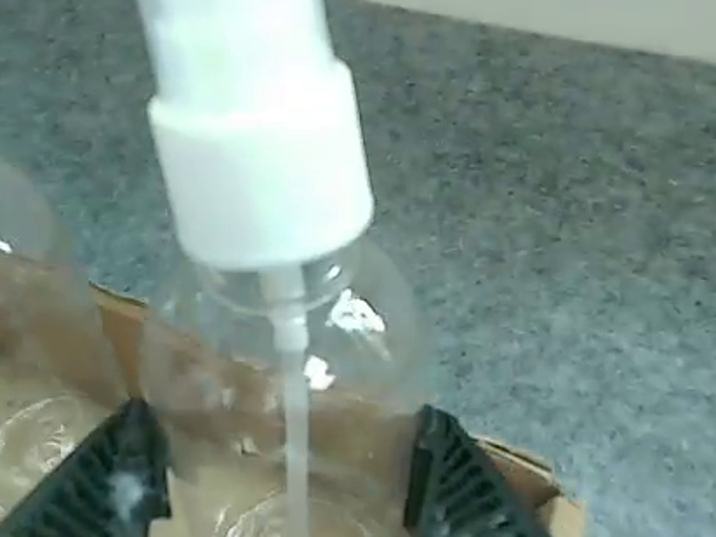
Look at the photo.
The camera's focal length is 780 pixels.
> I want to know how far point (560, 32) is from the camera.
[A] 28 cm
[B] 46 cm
A
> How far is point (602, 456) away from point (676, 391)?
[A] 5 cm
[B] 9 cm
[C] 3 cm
C
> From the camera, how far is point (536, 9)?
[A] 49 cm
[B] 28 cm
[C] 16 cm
B
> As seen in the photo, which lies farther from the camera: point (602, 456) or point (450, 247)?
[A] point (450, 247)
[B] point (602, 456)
A
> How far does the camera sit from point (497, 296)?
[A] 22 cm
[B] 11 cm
A
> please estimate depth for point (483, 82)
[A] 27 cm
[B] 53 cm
A
